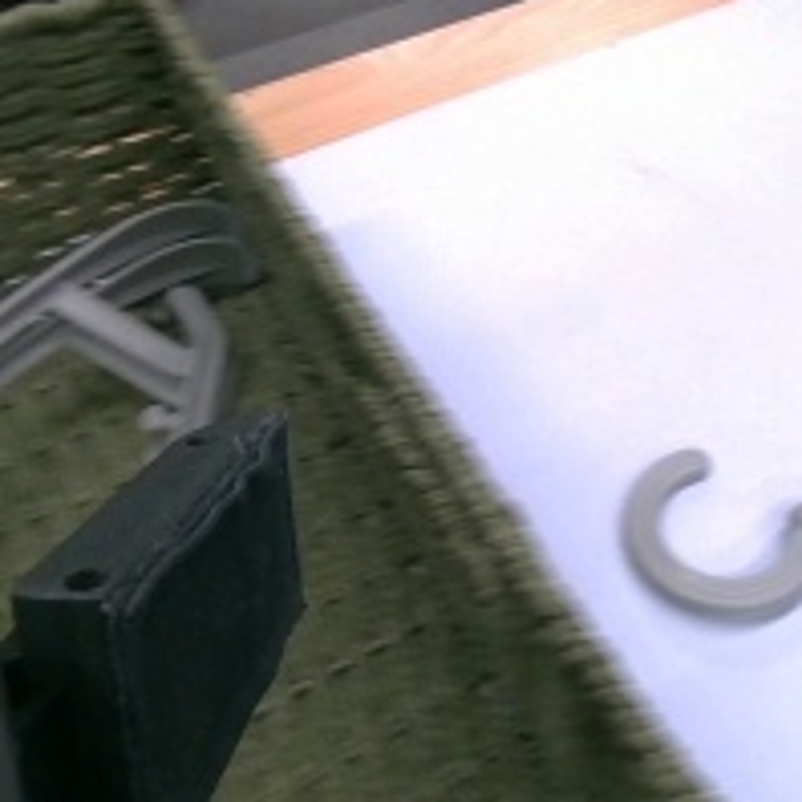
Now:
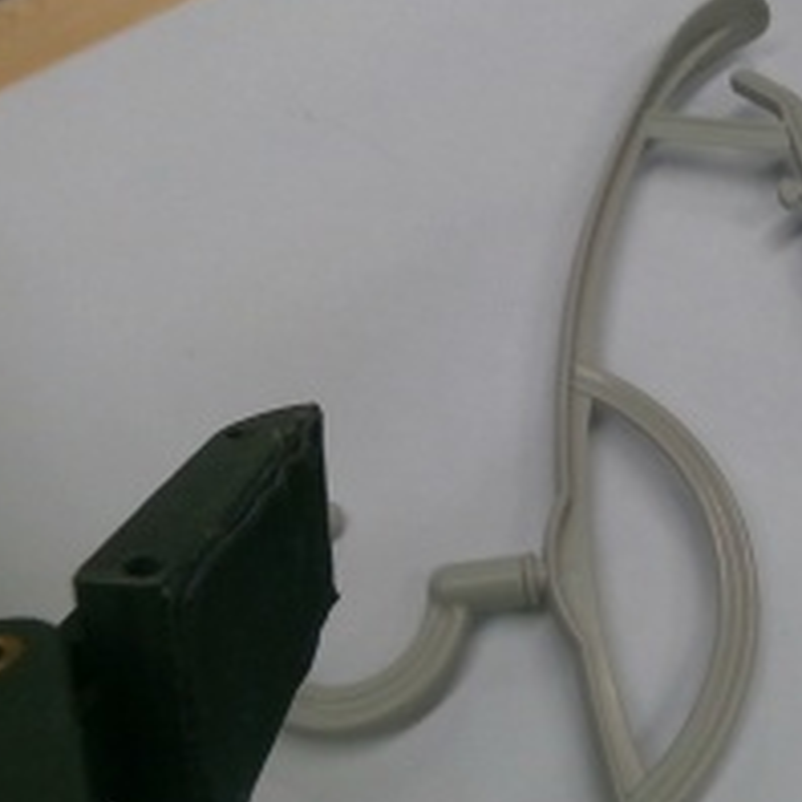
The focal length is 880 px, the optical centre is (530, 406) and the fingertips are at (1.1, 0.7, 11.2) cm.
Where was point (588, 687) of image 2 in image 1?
out of view
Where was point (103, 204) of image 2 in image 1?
[484, 214]
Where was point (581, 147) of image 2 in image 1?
out of view
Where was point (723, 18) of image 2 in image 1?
out of view
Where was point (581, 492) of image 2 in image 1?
out of view
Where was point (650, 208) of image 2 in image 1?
out of view
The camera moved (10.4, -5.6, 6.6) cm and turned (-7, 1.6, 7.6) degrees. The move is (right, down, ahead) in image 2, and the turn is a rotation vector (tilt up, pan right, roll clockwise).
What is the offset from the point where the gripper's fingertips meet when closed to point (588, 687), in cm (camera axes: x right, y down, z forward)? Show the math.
In image 1: out of view, so can't triangulate
Depth by eye ≈ 21.1 cm
Right of the camera = (x − centre x) × depth / focal length = (588 − 530) × 21.1 / 880 = 1.4 cm
Down from the camera = (y − centre y) × depth / focal length = (687 − 406) × 21.1 / 880 = 6.7 cm
Offset = (right, down, depth) − fingertips = (1.4, 6.7, 21.1) − (1.1, 0.7, 11.2) = (0.3, 6.0, 9.9) cm
Between the fingers? no
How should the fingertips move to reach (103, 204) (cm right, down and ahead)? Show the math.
In image 1: (484, 214)
Lens distortion: small
With the camera's turn undone = (484, 214) rotated by (7, -1.6, -7.6) degrees = (424, 107)
Disparity in x = 424 − 103 = 321 px
Pixels from centre = 424 − 530 = -106 px
Depth = (focal length × move right − pixels from centre × move ahead) / disparity = (880 × 10.4 − (-106) × 6.6) / 321 = (9152 − (-699.6)) / 321 = 9851.6 / 321 = 30.7 cm
Right of the camera = (x − centre x) × depth / focal length = (103 − 530) × 30.7 / 880 = -14.9 cm
Down from the camera = (y − centre y) × depth / focal length = (204 − 406) × 30.7 / 880 = -7.0 cm
Offset = (right, down, depth) − fingertips = (-14.9, -7.0, 30.7) − (1.1, 0.7, 11.2) = (-16.0, -7.7, 19.5) cm
Between the fingers? no
